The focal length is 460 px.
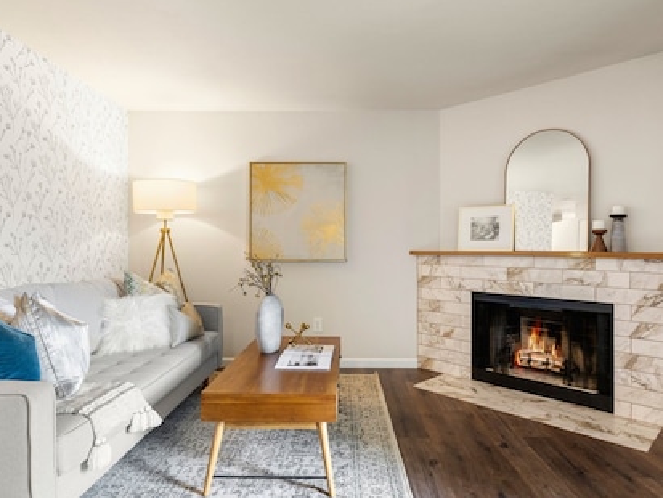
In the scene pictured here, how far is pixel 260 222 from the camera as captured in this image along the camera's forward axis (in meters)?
4.12

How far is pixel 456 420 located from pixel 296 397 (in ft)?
4.56

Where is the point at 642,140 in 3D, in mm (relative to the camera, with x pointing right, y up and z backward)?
(2098, 728, -3071)

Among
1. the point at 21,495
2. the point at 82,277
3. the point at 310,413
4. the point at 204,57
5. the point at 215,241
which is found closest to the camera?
the point at 21,495

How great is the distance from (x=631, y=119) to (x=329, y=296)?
105 inches

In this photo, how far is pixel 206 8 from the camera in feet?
7.87

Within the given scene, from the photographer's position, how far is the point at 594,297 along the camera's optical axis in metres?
3.12

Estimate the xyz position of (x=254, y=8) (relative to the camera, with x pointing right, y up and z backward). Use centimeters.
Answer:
(-40, 125, -239)

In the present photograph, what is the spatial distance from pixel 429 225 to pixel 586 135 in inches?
55.2

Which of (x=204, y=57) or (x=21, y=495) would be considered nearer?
(x=21, y=495)

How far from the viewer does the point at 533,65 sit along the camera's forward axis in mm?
3164

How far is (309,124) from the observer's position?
4139 millimetres

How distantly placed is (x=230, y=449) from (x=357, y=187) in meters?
2.45

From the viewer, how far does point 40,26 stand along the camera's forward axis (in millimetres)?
2622

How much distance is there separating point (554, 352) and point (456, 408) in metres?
0.93

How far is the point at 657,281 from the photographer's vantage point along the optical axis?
2.84 meters

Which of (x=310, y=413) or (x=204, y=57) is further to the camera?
(x=204, y=57)

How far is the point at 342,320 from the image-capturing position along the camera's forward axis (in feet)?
13.6

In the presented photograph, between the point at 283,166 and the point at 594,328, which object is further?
the point at 283,166

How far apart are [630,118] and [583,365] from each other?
5.72 feet

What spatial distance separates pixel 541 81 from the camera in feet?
11.4

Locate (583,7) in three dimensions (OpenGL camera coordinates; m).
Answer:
(1.31, 1.25, -2.38)

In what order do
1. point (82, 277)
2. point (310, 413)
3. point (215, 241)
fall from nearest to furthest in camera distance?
point (310, 413), point (82, 277), point (215, 241)
